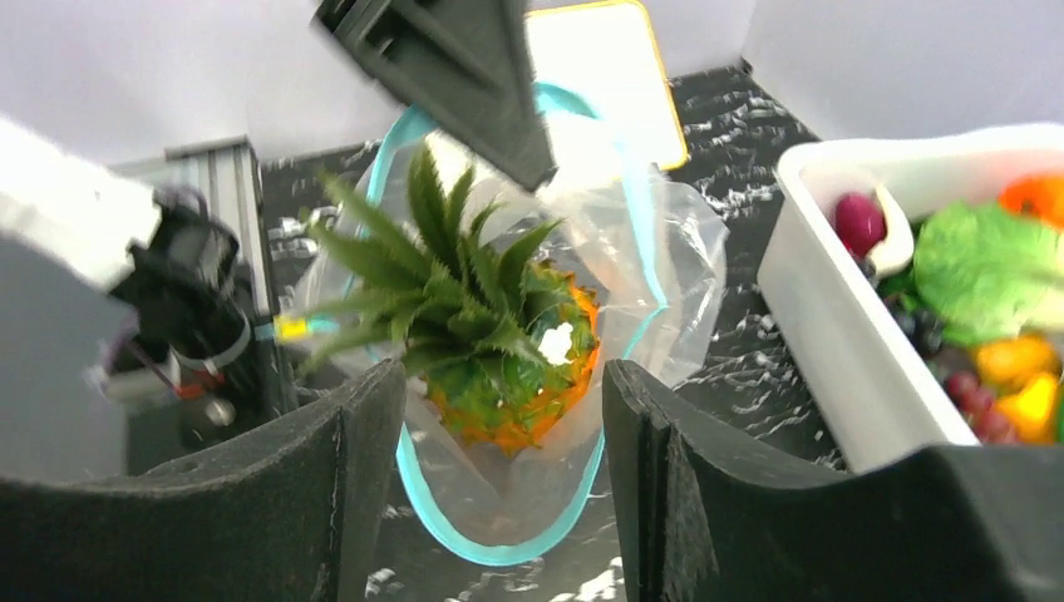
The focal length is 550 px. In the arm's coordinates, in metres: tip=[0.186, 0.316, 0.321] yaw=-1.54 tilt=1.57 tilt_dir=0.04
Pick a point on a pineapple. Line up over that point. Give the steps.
Pineapple: pixel (474, 306)
Where the gripper would land: below the image
Offset right in the image ≈ -0.011 m
Offset up in the image ≈ 0.049 m
Image right, in the arm's axes = (cos(yaw), sin(yaw)) = (cos(-1.54), sin(-1.54)) = (0.031, -1.000)
Image up, in the arm's axes = (-sin(yaw), cos(yaw)) = (1.000, 0.031)
Move = offset right * image right + offset up * image up = -0.011 * (0.031, -1.000) + 0.049 * (1.000, 0.031) = (0.049, 0.013) m
Target = tip + move = (0.186, 0.316) + (0.049, 0.013) = (0.235, 0.329) m
Distance to move = sqrt(0.049^2 + 0.013^2) = 0.051 m
Lined up before moving (within 0.02 m)? 0.051 >= 0.02, so no
